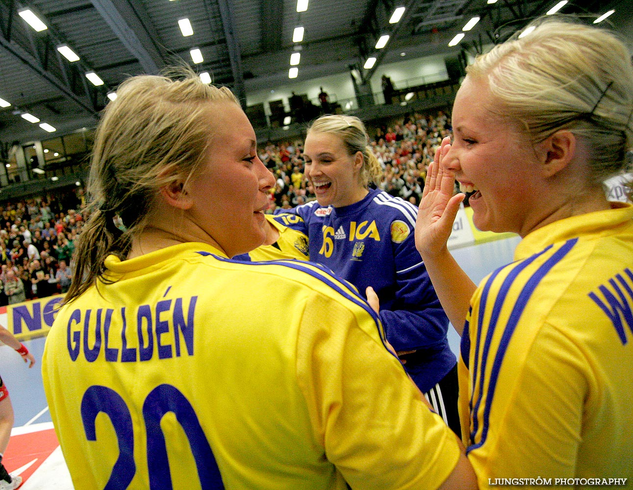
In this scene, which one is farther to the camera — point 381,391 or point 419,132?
point 419,132

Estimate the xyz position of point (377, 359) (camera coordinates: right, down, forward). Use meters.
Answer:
(0.11, 0.21, 0.85)

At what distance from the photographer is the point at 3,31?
1235cm

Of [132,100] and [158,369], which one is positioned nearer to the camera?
[158,369]

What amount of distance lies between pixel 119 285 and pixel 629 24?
25.9 metres

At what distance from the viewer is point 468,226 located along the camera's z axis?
1278cm

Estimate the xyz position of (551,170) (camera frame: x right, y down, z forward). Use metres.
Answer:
(0.57, -0.18, 1.09)

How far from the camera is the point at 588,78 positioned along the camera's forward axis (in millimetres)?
1031

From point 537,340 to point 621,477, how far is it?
358mm

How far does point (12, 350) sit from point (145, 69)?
10031 mm

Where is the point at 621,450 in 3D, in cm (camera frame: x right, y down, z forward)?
(60, 40, 89)

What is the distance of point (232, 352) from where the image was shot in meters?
0.84

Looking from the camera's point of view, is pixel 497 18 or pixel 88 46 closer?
pixel 88 46

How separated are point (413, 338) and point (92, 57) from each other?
60.2 feet

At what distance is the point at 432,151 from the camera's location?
17328 mm

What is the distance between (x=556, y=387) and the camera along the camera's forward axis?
0.84 metres

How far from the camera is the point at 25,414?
562cm

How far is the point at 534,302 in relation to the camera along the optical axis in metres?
0.87

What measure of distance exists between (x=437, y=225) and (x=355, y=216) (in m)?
1.04

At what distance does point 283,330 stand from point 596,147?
2.85ft

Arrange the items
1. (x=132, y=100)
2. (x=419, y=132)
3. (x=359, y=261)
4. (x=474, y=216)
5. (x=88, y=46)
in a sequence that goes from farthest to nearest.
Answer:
1. (x=419, y=132)
2. (x=88, y=46)
3. (x=359, y=261)
4. (x=474, y=216)
5. (x=132, y=100)

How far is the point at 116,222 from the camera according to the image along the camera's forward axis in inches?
49.3

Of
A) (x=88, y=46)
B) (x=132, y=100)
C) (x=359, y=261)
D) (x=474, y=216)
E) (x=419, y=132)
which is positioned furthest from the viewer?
(x=419, y=132)
